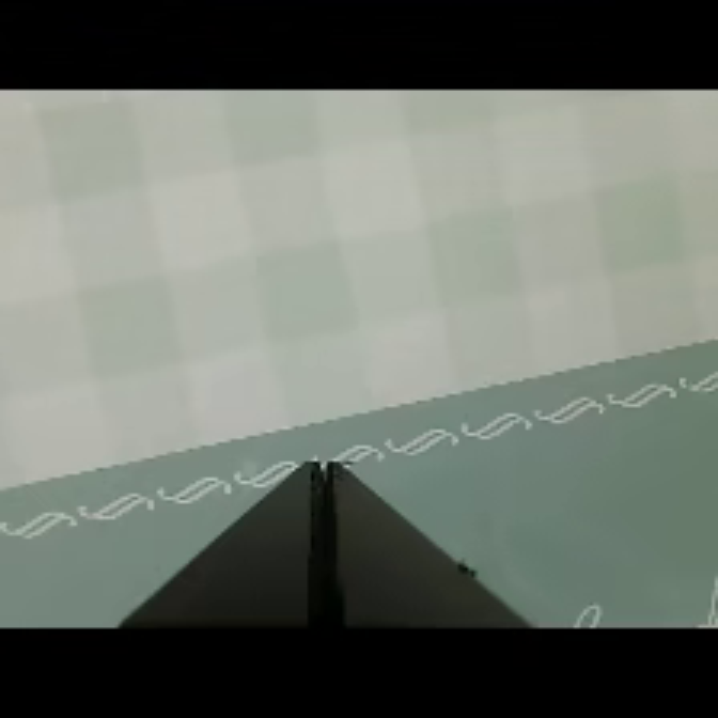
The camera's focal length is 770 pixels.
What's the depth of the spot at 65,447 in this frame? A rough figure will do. 346 millimeters.
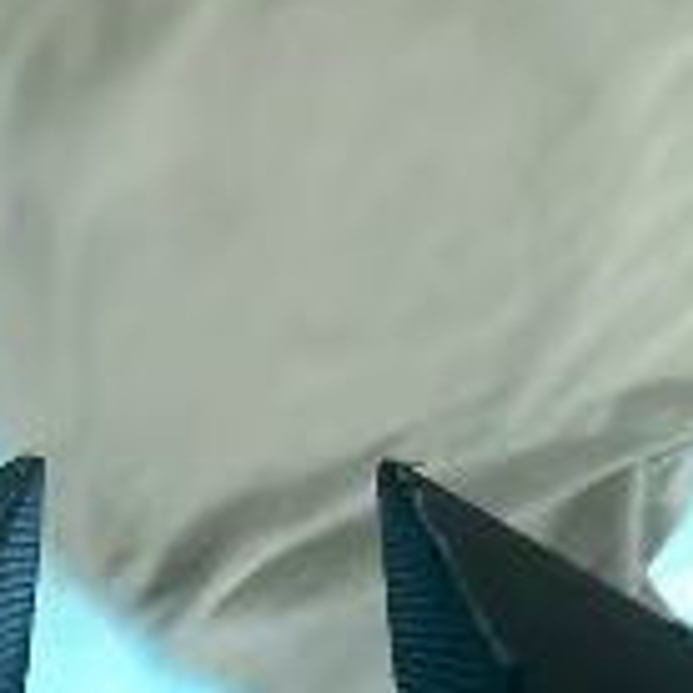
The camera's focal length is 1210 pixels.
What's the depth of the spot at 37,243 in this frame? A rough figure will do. 230 millimeters.
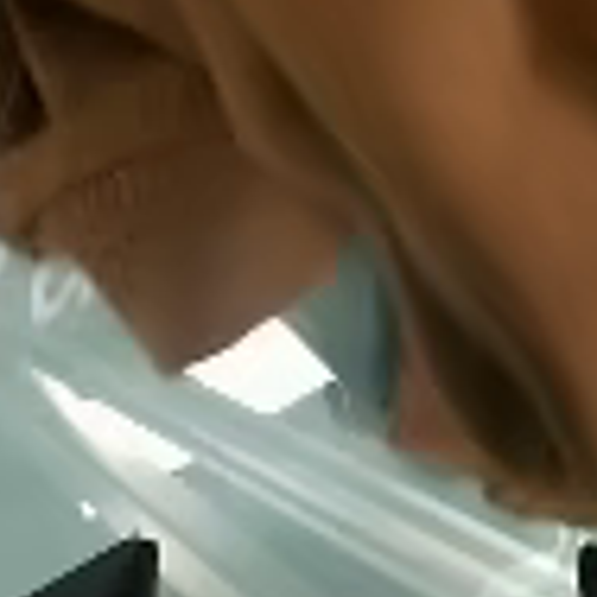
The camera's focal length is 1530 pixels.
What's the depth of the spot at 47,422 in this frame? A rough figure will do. 229 millimeters.
